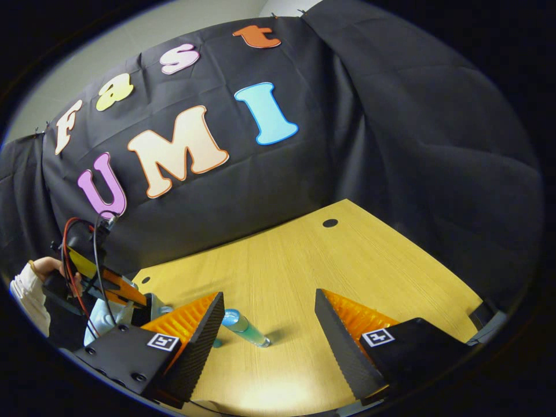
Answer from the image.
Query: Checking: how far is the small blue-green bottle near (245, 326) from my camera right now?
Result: 20.8 cm
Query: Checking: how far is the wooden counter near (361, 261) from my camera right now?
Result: 42.2 cm
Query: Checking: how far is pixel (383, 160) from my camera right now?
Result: 77.0 cm
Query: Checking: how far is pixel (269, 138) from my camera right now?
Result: 66.4 cm
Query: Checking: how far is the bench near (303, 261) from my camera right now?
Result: 50.6 cm
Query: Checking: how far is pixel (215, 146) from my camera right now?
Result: 63.1 cm
